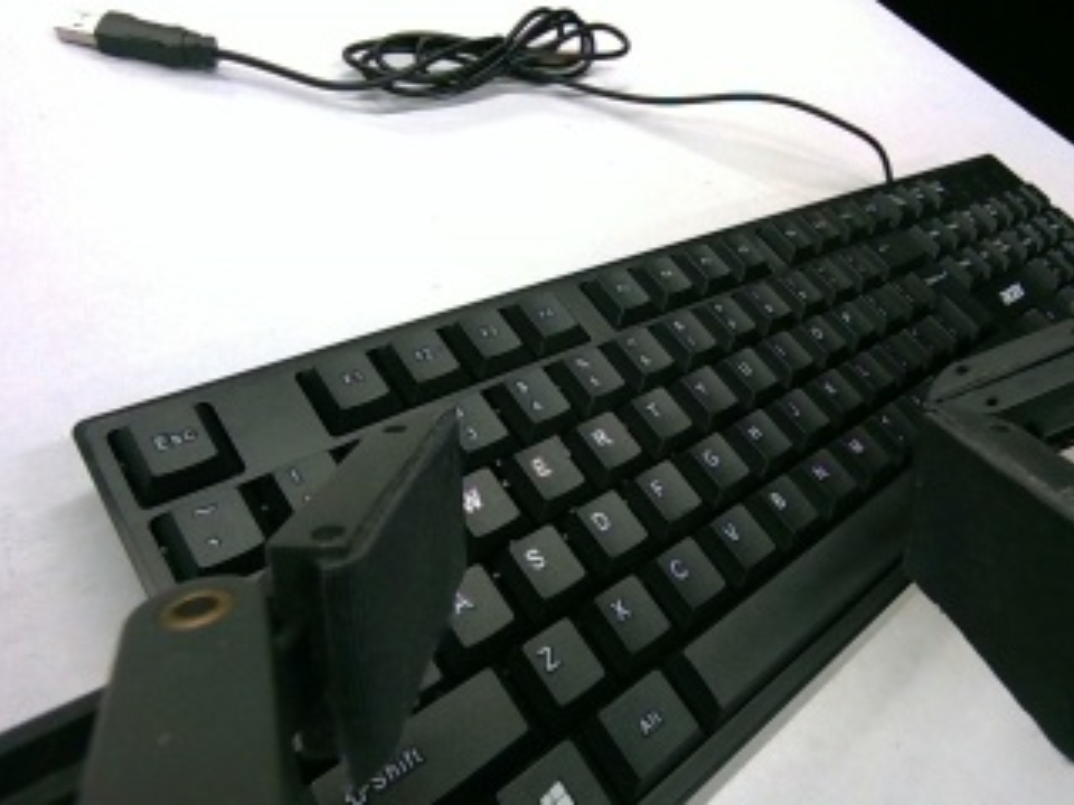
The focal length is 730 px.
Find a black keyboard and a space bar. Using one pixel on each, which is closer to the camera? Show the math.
Black keyboard: pixel (682, 390), depth ≈ 20.4 cm
Space bar: pixel (733, 659), depth ≈ 16.0 cm
Depths: 16.0 < 20.4
Closer: space bar
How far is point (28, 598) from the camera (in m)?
0.139
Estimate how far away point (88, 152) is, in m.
0.214
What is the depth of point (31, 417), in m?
0.160
